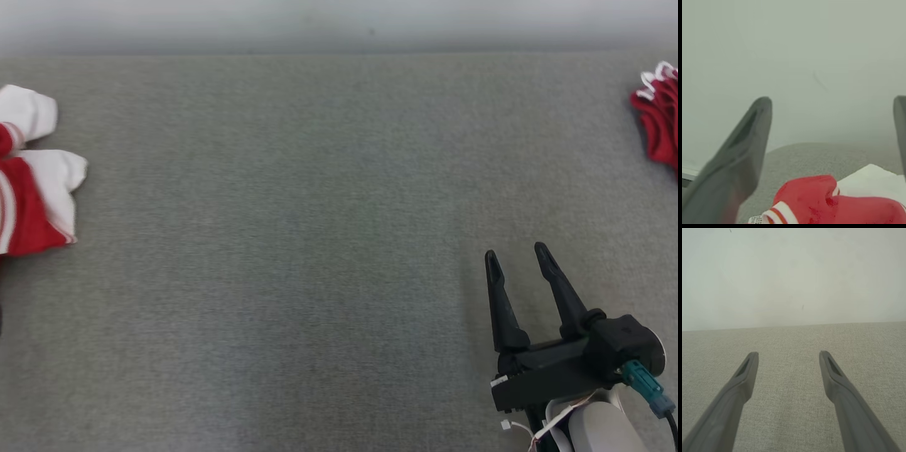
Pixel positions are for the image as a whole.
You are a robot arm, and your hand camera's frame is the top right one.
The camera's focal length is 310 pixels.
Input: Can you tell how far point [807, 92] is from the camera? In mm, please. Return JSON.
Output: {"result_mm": 526}
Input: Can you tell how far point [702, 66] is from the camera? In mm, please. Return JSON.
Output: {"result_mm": 594}
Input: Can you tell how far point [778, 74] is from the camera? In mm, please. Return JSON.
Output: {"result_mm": 533}
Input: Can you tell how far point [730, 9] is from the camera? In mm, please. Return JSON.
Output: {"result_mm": 516}
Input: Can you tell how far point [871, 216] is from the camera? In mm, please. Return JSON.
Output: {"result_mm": 232}
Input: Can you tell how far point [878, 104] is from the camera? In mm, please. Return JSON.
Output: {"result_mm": 480}
